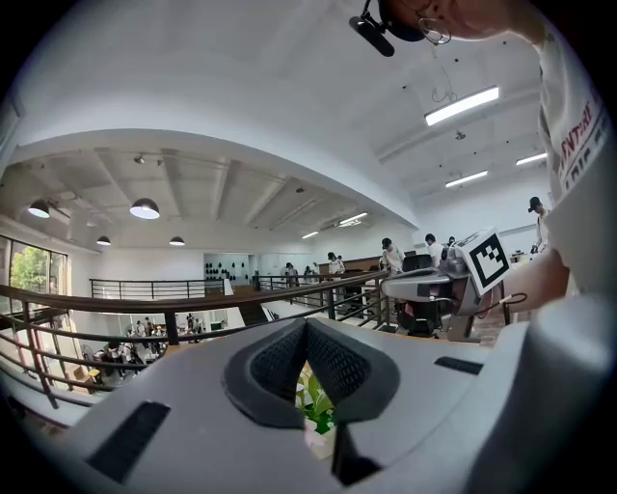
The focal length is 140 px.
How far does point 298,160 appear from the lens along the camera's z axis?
51.51 inches

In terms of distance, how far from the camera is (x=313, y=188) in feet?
13.668

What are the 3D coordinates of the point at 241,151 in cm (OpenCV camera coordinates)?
(-54.5, -80.6, 103.8)

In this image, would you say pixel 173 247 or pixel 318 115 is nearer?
pixel 318 115

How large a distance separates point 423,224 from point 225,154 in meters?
5.684

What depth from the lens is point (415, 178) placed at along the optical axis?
346.7 centimetres

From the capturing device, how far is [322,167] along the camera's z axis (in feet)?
5.018

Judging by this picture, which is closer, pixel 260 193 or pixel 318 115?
pixel 318 115

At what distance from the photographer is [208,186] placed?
361.8cm

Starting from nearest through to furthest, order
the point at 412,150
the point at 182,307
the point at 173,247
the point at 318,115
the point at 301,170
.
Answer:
1. the point at 182,307
2. the point at 301,170
3. the point at 318,115
4. the point at 412,150
5. the point at 173,247

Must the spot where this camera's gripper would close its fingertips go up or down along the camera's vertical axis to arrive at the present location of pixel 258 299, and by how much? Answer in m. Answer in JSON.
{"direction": "down", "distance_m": 0.300}

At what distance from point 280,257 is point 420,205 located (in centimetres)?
564.2

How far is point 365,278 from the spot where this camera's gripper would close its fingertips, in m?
1.886

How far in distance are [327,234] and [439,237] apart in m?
4.210

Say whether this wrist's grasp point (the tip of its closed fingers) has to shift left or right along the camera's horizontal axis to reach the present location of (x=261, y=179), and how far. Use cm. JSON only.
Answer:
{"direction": "left", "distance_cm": 125.6}

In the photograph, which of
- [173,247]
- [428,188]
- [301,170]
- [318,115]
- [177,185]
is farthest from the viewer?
[173,247]

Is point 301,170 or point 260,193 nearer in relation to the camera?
point 301,170

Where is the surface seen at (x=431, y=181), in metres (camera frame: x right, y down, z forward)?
(3.937, -2.078, 3.528)

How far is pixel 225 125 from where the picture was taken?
90.9cm

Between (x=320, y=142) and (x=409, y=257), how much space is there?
1769 millimetres

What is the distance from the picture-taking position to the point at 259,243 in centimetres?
603.3

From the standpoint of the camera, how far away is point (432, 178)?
3.400 meters

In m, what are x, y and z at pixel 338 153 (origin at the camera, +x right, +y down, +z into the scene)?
(0.472, -1.365, 1.878)

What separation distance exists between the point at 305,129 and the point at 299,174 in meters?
0.708

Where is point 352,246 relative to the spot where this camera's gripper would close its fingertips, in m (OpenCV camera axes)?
(1.943, -0.104, 5.909)

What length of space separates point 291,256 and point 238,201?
2.896 m

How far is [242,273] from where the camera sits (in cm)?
599.5
